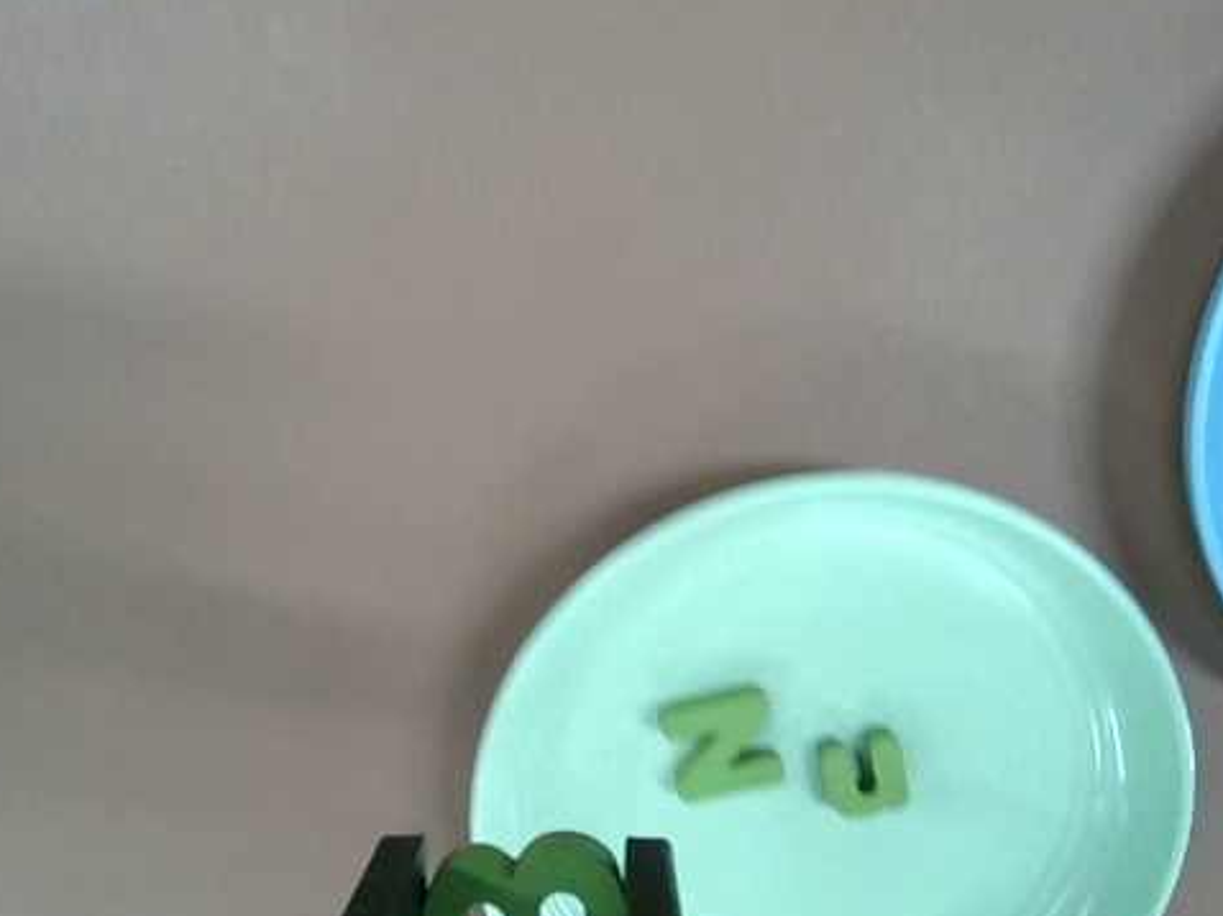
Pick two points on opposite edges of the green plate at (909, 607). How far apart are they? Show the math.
True size ≈ 18.6 cm
Edges: (574, 587), (1170, 887)
Apparent size = sqrt((1170 - 574)^2 + (887 - 587)^2) = 667 px
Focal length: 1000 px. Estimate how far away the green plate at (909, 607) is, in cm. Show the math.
Distance = focal length * true size / apparent size = 1000 * 18.6 / 667 = 27.9 cm
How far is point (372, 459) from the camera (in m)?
0.274
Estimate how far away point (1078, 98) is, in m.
0.250
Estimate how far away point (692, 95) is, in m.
0.250
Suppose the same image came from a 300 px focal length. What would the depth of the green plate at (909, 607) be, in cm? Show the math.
Distance = focal length * true size / apparent size = 300 * 18.6 / 667 = 8.4 cm
